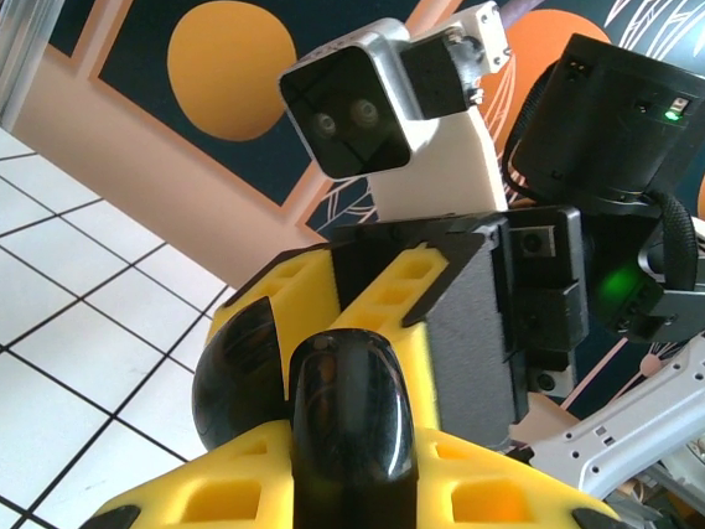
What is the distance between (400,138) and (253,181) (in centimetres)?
57.3

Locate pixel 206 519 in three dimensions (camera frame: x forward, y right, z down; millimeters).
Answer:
(68, -21, 36)

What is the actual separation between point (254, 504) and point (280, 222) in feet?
2.168

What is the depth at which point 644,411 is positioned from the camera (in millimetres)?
408

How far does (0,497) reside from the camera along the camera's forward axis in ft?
0.986

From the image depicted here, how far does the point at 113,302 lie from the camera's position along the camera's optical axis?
50.1cm

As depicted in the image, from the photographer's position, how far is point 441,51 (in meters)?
0.143

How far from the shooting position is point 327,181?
27.25 inches

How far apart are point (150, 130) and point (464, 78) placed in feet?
2.113

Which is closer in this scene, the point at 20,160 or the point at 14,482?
the point at 14,482

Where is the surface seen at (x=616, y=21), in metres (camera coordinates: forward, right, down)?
(0.596, 0.320, -0.294)

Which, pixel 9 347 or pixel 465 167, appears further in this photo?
pixel 9 347

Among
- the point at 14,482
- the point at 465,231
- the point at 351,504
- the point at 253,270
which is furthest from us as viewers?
the point at 253,270

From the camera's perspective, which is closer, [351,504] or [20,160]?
[351,504]

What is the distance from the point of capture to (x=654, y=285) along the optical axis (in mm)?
224

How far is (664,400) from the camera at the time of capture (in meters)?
0.404

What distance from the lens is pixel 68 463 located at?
34.2cm

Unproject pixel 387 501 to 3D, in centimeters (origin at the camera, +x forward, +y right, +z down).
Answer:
(6.4, 0.5, 3.1)

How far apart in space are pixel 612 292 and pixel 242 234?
0.569 m

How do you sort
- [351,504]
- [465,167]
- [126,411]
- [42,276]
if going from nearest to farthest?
[351,504], [465,167], [126,411], [42,276]

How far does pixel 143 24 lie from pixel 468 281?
2.253 ft

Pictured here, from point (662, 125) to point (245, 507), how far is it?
19.4 centimetres

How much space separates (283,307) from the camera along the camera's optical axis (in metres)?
0.148
